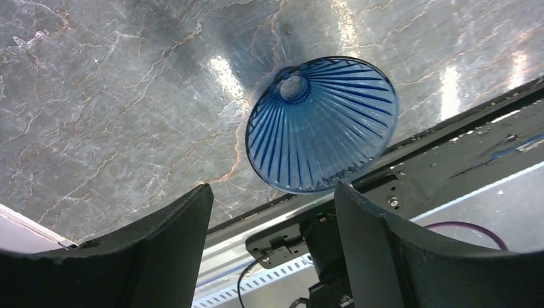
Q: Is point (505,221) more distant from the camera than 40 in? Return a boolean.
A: False
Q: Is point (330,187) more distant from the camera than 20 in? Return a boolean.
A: False
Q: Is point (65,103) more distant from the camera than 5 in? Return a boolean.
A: True
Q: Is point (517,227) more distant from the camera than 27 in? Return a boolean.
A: False
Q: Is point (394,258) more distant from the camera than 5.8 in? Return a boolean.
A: False
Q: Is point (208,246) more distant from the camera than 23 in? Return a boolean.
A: False
